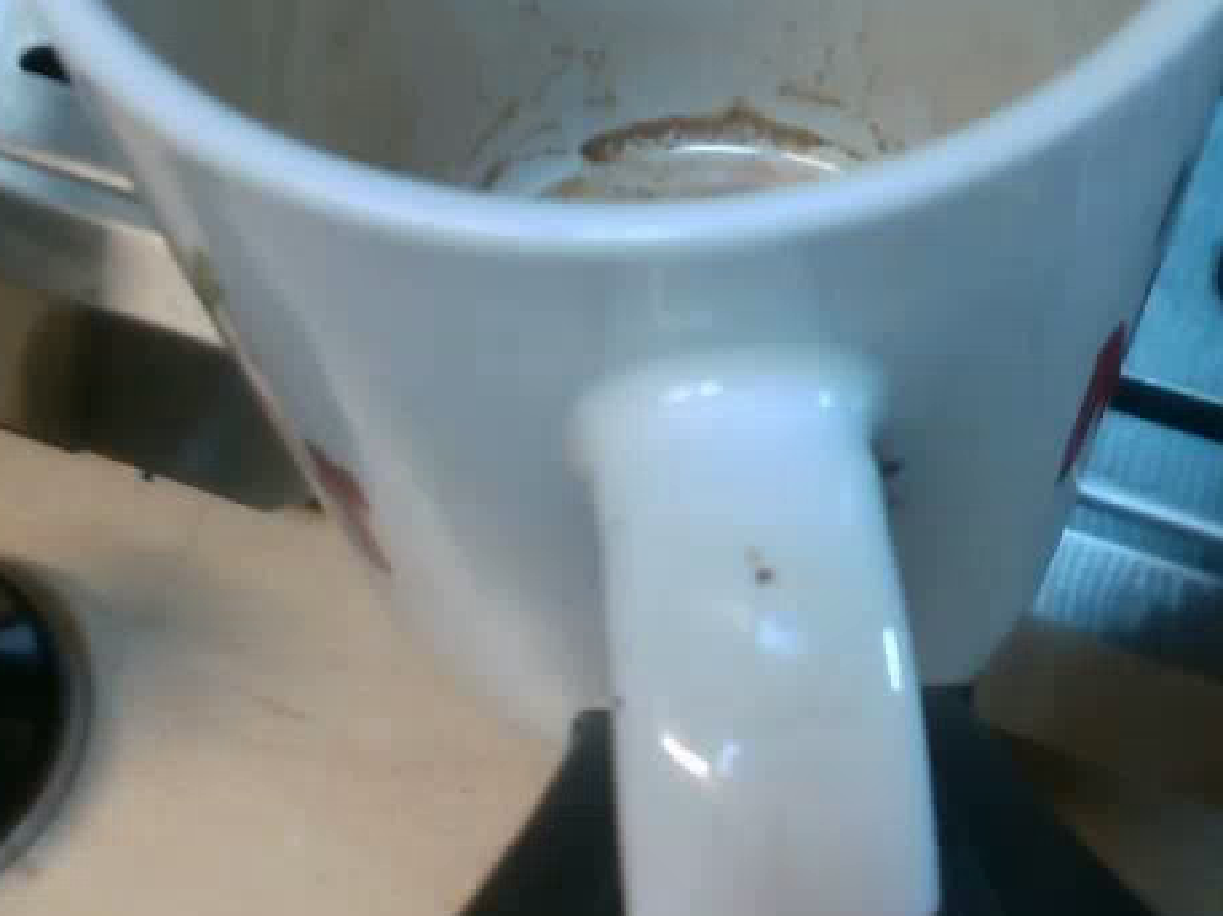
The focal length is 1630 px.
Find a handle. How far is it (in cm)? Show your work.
Location: (761, 687)
Edge pixels: (614, 726), (920, 696)
Apparent span = sqrt((920 - 614)**2 + (726 - 696)**2) = 307 px
Actual span ~ 1.6 cm
Distance = focal length * actual span / apparent span = 1630 * 1.6 / 307 = 8.5 cm
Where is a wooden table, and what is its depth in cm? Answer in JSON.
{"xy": [226, 847], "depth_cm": 22.9}
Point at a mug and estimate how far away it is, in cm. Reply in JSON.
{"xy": [681, 137], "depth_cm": 17.7}
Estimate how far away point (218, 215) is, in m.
0.094
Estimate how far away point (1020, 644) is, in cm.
18.9
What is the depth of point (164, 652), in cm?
24.2
